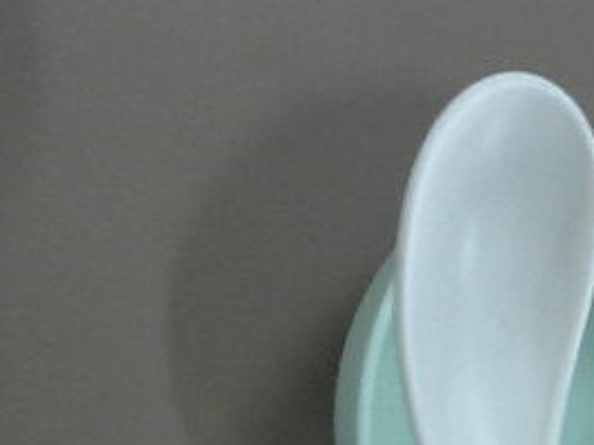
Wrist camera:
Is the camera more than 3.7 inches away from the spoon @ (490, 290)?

yes

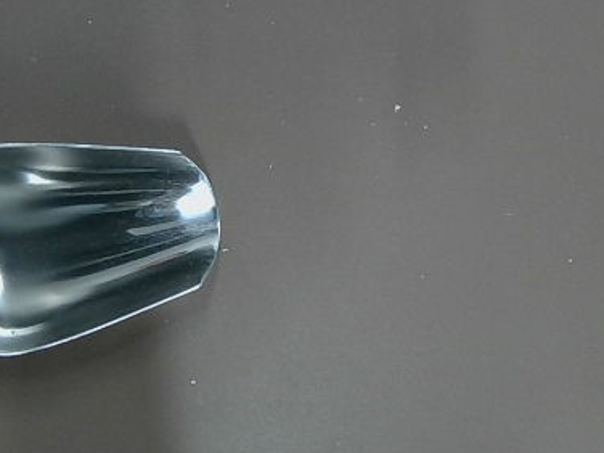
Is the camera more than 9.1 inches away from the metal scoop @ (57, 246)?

yes

